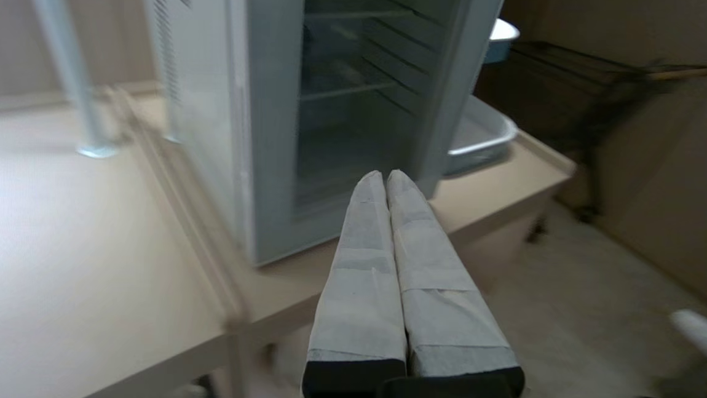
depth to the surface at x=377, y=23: 0.704m.
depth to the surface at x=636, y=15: 1.758m.
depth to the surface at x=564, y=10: 1.992m.
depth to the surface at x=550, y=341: 1.705m.
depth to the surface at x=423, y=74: 0.631m.
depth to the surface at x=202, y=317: 0.543m.
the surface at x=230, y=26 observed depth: 0.401m.
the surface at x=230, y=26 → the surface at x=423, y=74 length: 0.329m.
